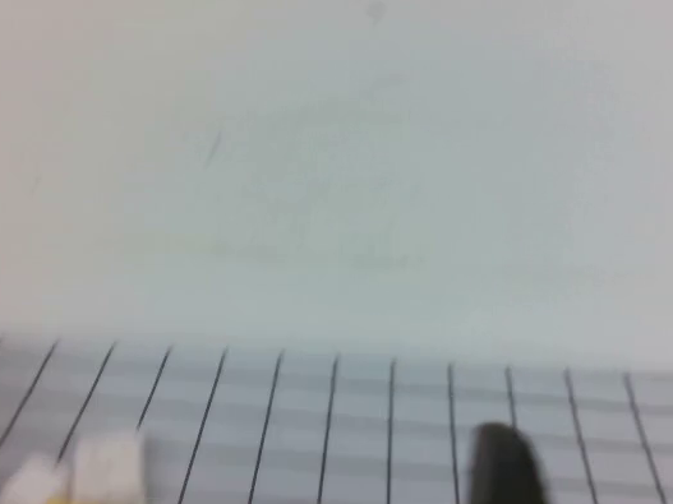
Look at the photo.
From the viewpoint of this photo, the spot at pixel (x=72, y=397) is 61.1 cm away.
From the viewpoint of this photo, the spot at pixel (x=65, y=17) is 52.0 cm away.
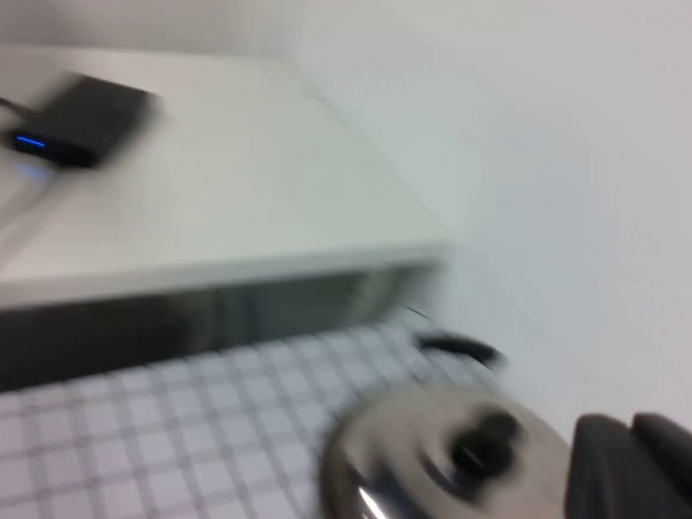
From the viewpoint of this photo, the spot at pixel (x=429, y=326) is 88.4 cm away.
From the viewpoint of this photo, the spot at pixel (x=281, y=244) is 82.2 cm away.
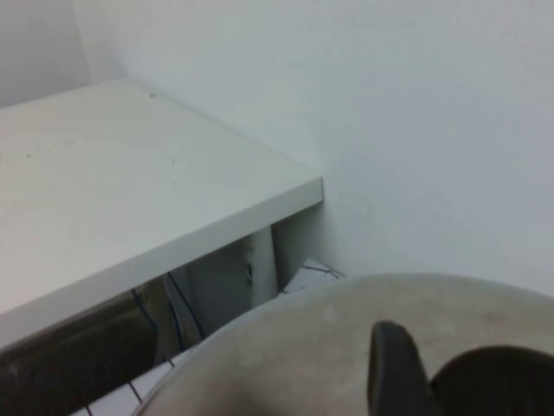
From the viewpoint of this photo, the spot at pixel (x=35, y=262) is 49.9 cm away.
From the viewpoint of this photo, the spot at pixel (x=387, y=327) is 11.3 cm away.
